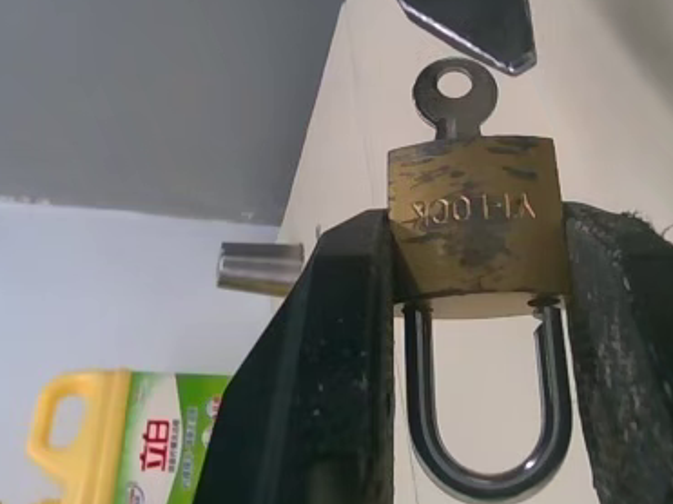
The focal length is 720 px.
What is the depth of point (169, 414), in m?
0.561
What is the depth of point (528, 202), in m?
0.094
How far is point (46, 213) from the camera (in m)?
0.759
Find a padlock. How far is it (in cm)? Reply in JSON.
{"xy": [474, 198], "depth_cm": 9.6}
